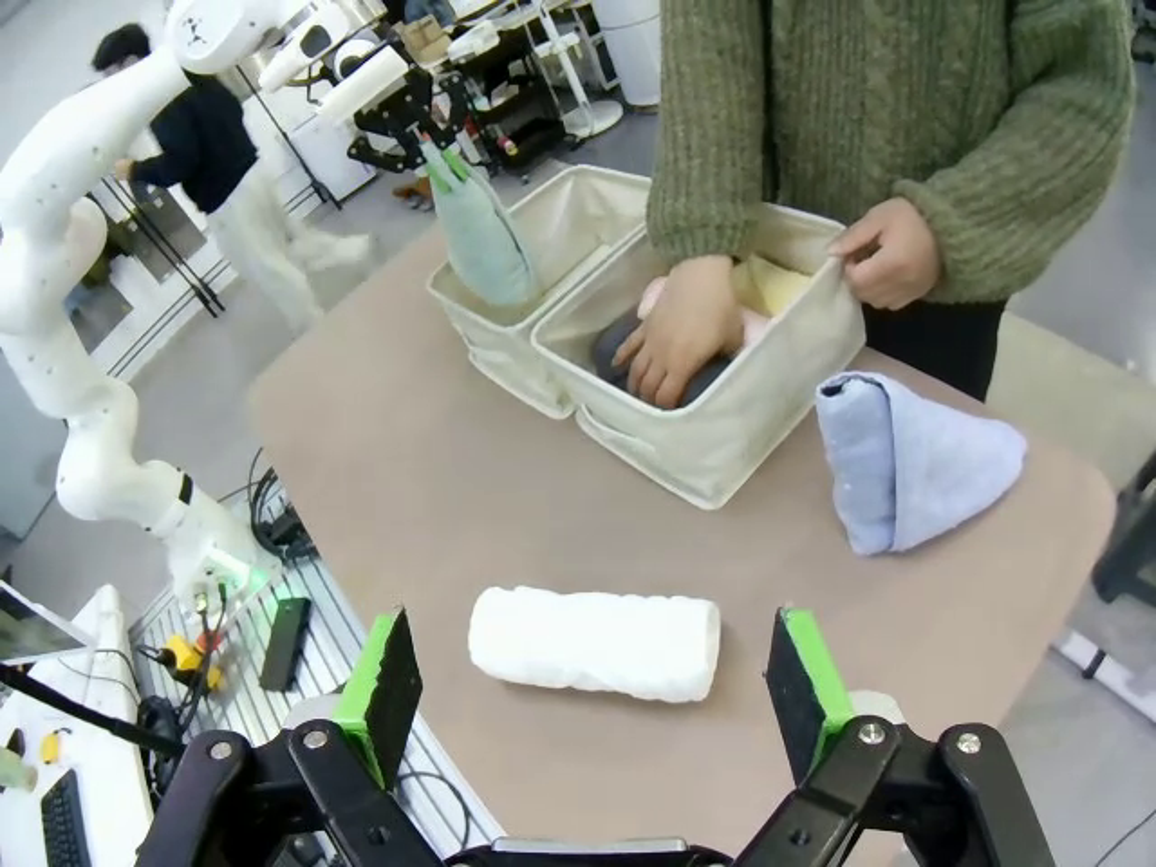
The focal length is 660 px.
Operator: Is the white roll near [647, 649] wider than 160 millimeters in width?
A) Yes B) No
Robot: B)
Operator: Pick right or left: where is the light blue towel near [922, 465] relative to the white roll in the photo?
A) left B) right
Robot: B)
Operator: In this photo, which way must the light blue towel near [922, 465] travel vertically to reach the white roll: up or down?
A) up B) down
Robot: B)
